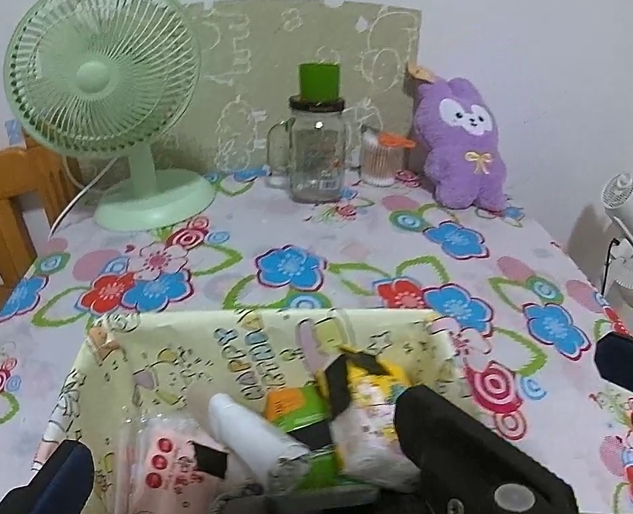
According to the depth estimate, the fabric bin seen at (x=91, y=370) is 18.2cm from the camera.
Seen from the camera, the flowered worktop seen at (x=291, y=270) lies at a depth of 42.2cm.
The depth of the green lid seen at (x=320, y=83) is 48.5cm.
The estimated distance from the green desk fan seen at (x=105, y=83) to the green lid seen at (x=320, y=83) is 25.5cm.
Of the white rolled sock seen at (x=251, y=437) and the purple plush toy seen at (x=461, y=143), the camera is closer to the white rolled sock.
